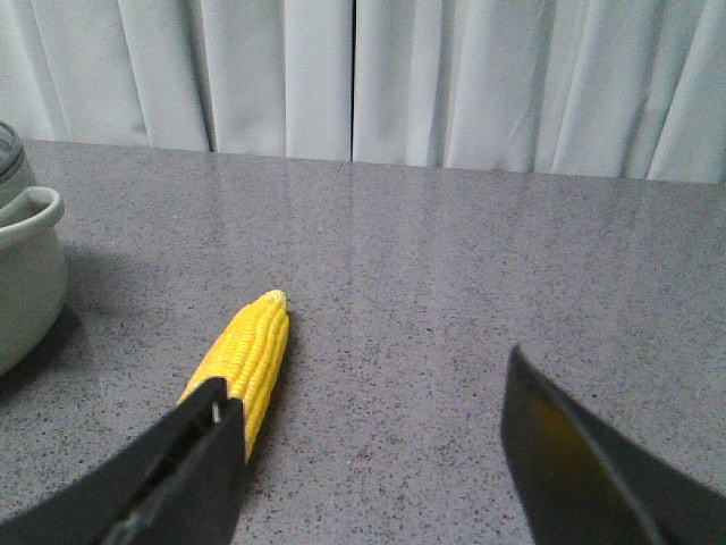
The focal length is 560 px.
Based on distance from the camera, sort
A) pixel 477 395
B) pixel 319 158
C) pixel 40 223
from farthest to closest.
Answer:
pixel 319 158 > pixel 477 395 > pixel 40 223

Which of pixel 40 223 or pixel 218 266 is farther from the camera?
pixel 218 266

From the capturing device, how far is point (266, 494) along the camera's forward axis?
0.32m

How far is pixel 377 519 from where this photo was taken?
30.5 centimetres

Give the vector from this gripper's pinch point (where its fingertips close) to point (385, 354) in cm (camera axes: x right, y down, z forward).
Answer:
(1.6, 4.0, 30.6)

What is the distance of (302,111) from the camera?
0.74 m

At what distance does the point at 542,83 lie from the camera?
0.69m

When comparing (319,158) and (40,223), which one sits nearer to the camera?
(40,223)

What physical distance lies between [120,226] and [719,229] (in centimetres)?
64.6

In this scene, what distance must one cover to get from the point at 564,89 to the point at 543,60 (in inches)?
1.79

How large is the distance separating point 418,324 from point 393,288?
0.05 m

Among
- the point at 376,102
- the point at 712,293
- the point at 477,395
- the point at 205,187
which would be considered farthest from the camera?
the point at 376,102

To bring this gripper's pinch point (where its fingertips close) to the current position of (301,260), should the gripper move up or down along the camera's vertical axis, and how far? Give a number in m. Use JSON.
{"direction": "up", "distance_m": 0.031}

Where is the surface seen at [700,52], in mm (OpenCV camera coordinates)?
(394, -239, 651)

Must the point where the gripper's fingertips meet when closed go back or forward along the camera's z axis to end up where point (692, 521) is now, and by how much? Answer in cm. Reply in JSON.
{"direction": "back", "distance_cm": 5.3}

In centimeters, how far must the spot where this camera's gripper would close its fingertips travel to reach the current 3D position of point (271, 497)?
22.9

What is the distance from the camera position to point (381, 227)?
1.975ft

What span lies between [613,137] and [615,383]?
418 mm

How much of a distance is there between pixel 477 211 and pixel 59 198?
433 millimetres

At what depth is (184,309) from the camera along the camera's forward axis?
465 millimetres

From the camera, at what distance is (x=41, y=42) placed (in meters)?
0.73

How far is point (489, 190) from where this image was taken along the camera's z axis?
0.70 meters

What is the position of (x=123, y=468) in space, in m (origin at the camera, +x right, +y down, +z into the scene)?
(-0.033, 0.030, 0.080)

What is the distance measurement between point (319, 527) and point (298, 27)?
0.58 metres

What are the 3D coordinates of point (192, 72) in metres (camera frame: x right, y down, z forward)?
(-0.219, -0.245, 0.735)

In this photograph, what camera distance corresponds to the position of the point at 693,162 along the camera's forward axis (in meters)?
0.72
